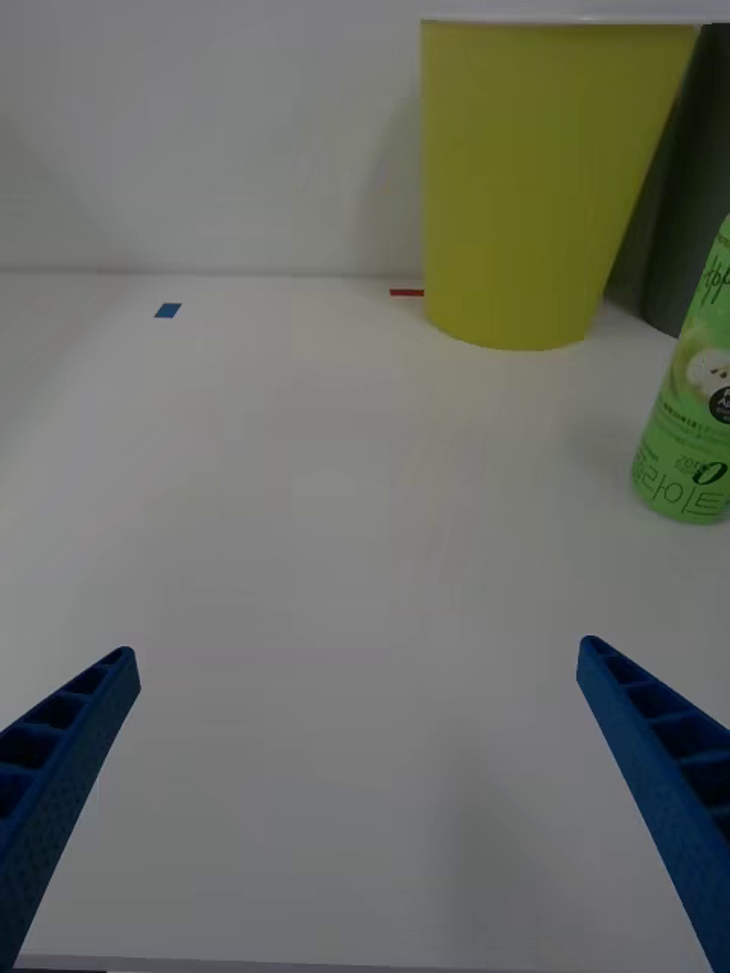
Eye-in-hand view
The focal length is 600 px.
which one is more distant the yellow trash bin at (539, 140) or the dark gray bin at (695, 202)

The dark gray bin is the more distant one.

